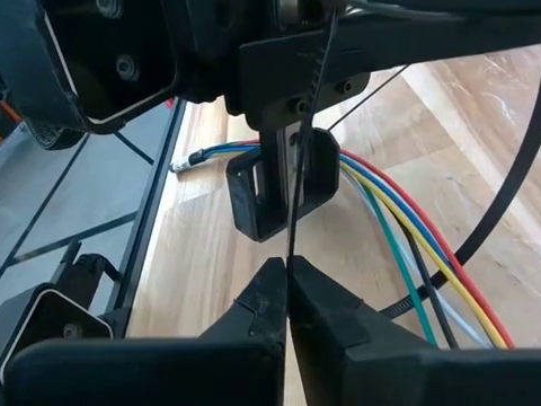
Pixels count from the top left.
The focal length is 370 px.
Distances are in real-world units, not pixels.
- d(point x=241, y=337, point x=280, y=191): 0.106 m
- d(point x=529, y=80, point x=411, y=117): 0.057 m
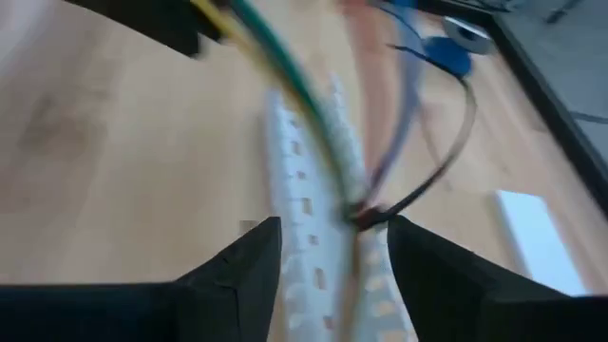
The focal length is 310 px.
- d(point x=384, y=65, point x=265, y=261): 0.315 m
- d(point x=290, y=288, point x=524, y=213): 0.219 m
